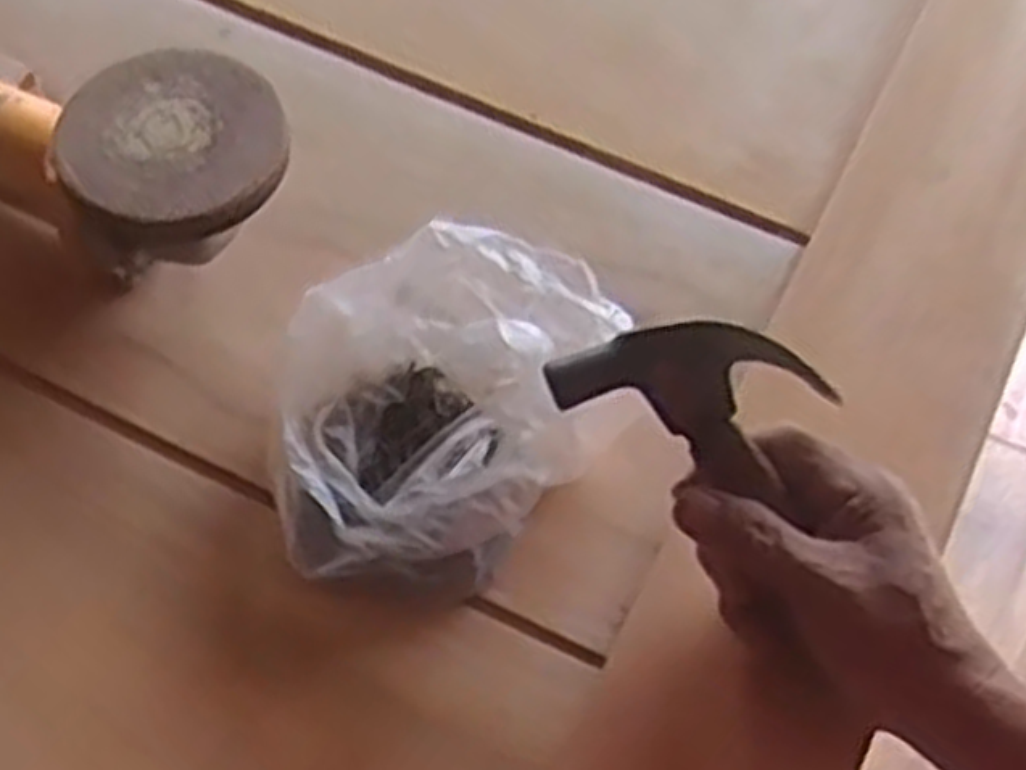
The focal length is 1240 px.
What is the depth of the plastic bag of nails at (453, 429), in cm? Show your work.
Opposite edges: (453, 221), (453, 596)
Actual size ~ 17.2 cm
Size in the image = 596 - 221 = 375 px
Distance from the camera = focal length * actual size / size in the image = 1240 * 17.2 / 375 = 56.9 cm
